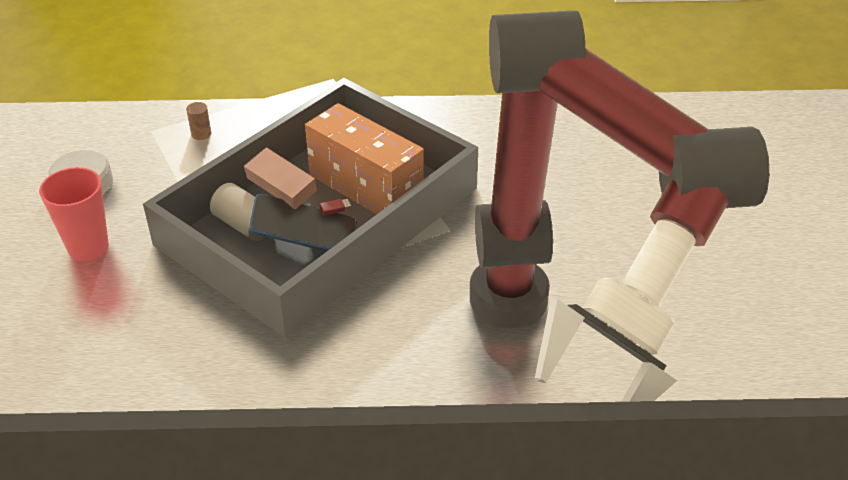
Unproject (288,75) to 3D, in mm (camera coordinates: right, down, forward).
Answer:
(-366, -444, 2916)

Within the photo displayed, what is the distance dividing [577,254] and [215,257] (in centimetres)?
47.7

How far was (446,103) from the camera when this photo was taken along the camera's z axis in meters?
1.706

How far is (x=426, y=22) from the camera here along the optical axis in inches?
122.42

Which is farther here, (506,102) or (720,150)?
(506,102)

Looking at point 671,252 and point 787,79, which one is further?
point 787,79

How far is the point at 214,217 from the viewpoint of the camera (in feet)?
4.939

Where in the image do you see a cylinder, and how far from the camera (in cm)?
[199, 120], 161.6 cm

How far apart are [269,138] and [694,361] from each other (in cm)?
66.2

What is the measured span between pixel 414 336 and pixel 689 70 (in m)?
1.833

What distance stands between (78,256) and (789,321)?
92.7cm

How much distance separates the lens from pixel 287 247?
4.789 ft

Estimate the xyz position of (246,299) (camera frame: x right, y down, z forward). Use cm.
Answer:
(-22.3, 7.5, 136.0)

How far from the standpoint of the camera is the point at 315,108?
158.9 centimetres

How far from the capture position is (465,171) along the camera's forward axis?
1505mm

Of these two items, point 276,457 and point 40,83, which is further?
point 40,83

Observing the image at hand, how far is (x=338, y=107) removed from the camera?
5.049 ft

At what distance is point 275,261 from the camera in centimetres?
144.0

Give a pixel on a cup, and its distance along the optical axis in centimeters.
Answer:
(77,218), 138.5 centimeters
